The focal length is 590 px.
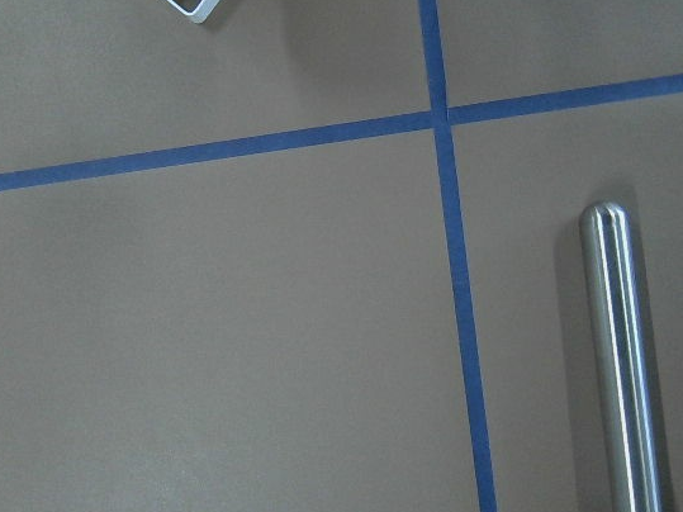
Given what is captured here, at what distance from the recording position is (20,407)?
36.4cm

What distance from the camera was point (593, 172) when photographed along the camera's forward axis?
0.324 m

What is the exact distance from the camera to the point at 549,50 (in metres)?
0.322

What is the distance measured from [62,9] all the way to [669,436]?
0.427 metres

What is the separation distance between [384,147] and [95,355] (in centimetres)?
21.3

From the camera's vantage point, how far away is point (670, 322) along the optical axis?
326 millimetres

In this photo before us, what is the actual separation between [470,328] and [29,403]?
27.1cm

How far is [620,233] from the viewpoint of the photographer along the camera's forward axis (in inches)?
12.20

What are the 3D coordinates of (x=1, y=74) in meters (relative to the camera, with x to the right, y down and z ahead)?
(-0.201, -0.108, 0.351)

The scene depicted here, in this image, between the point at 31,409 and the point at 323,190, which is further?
the point at 31,409

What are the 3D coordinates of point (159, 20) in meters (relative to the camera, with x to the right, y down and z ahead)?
(-0.105, -0.135, 0.340)

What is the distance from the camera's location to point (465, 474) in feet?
1.121

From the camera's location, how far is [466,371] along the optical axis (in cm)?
33.8

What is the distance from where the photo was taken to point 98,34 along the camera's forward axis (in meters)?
0.344

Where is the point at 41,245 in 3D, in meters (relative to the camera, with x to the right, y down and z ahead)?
(-0.180, -0.006, 0.356)

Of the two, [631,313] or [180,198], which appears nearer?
[631,313]

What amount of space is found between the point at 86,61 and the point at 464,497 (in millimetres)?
337

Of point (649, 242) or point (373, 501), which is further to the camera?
point (373, 501)

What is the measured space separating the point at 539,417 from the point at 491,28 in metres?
0.220

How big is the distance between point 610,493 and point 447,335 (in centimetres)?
13.0

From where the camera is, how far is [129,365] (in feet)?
1.168
